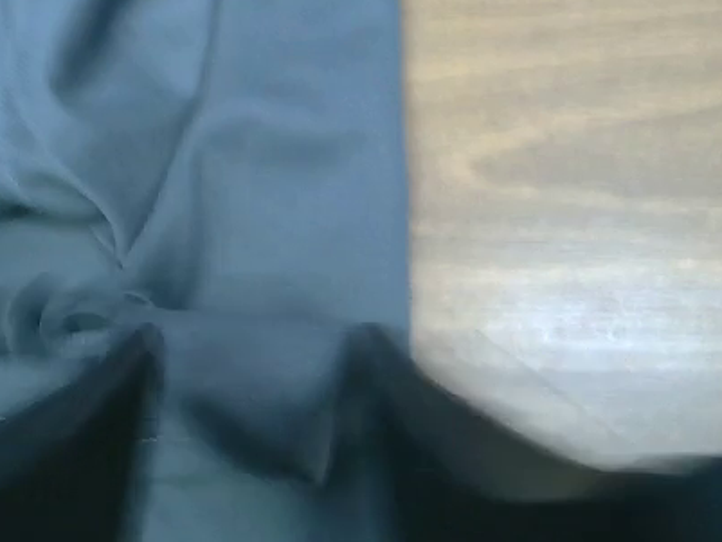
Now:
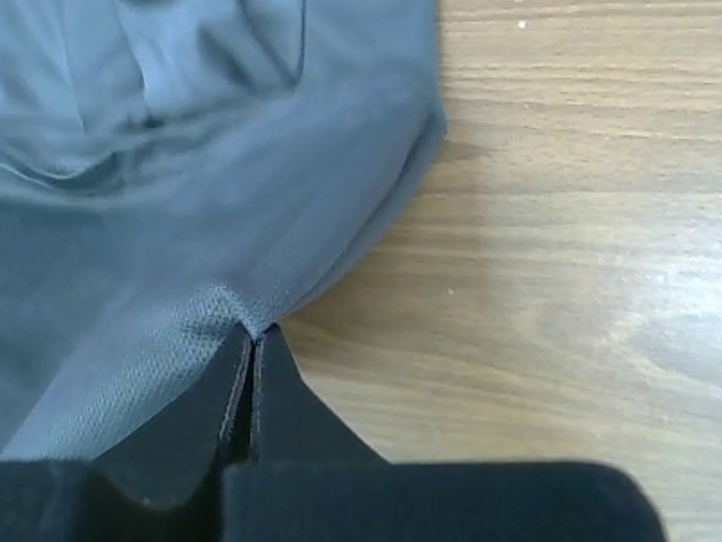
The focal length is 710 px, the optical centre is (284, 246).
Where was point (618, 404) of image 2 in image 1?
out of view
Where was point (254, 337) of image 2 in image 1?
on the gripper
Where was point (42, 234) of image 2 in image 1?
out of view
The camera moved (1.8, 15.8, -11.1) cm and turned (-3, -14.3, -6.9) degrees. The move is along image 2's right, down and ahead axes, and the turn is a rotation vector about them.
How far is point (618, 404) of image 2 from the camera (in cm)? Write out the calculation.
Match in image 1: out of view, so can't triangulate
Estimated depth ~ 25.6 cm
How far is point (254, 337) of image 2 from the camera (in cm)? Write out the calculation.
Match in image 1: it moves with the camera, so can't triangulate
Estimated depth ~ 13.6 cm
